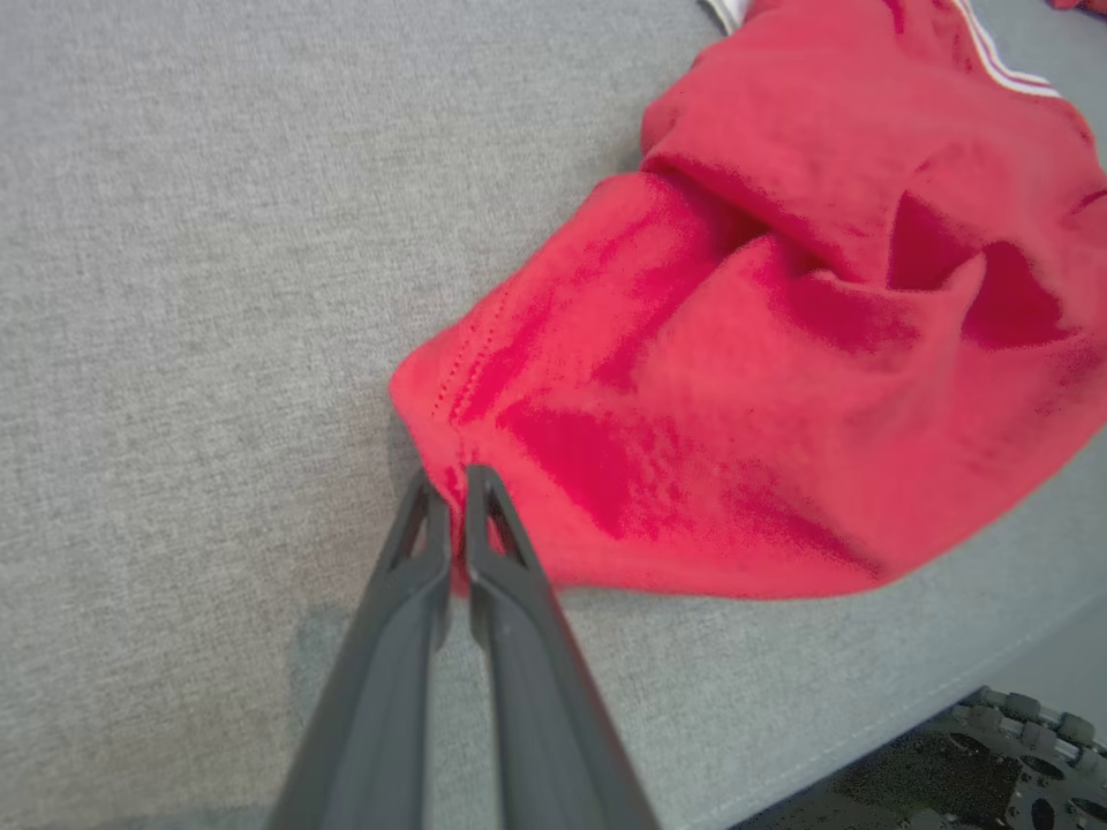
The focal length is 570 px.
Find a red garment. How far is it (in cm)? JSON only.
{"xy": [837, 318], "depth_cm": 13.8}
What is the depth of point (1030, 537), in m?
0.215
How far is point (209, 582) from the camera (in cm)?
13.6
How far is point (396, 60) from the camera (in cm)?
18.3
